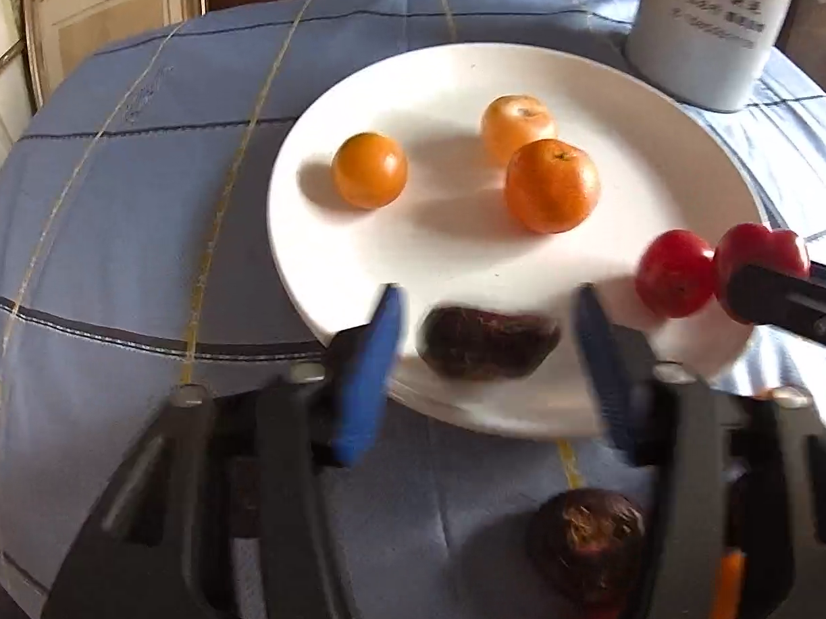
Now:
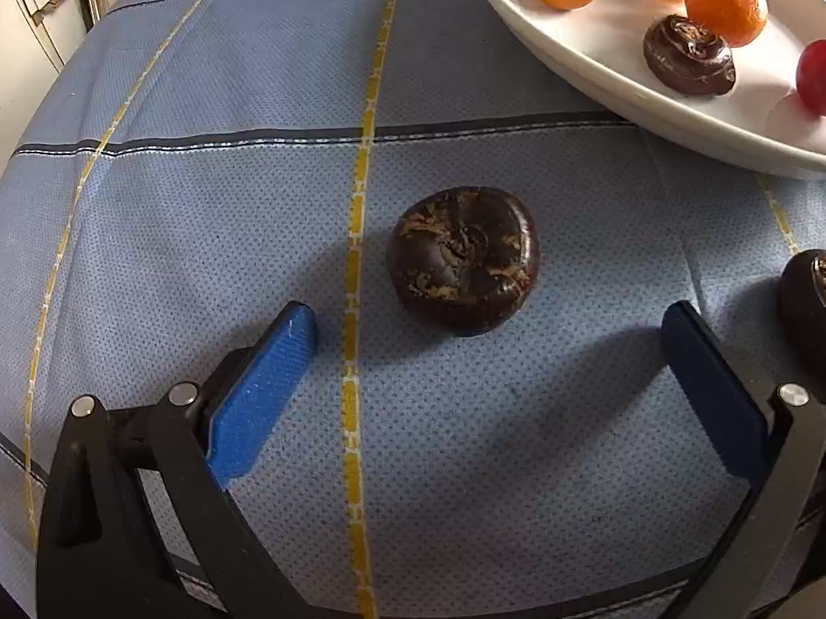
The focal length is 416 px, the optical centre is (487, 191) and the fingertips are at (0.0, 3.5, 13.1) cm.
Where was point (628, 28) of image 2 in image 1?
[434, 224]
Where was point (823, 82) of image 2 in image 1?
[664, 285]
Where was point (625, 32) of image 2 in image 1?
[427, 233]
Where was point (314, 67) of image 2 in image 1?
[161, 262]
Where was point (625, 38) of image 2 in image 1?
[427, 240]
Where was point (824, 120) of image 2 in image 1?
[665, 321]
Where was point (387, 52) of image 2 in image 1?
[213, 255]
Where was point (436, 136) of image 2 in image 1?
[239, 358]
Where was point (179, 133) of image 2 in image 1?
[66, 314]
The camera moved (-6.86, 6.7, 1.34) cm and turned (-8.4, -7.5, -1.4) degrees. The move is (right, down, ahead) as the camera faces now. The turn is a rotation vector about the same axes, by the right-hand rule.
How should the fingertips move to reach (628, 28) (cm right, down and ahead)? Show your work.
Same point in image 1: (434, 224)
Lens distortion: too large to triangulate
Estimated depth ≈ 19.0 cm
Right of the camera ≈ 7.1 cm
Down from the camera ≈ -8.3 cm
From the fingertips = (right, down, depth) - fingertips = (7.1, -8.3, 19.0) - (0.0, 3.5, 13.1) = (7.1, -11.8, 5.9) cm
Between the fingers? no
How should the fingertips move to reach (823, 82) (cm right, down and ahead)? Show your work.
Same point in image 1: (664, 285)
Lens distortion: too large to triangulate
Estimated depth ≈ 14.3 cm
Right of the camera ≈ 15.8 cm
Down from the camera ≈ -5.2 cm
From the fingertips = (right, down, depth) - fingertips = (15.8, -5.2, 14.3) - (0.0, 3.5, 13.1) = (15.8, -8.7, 1.2) cm
Between the fingers? no
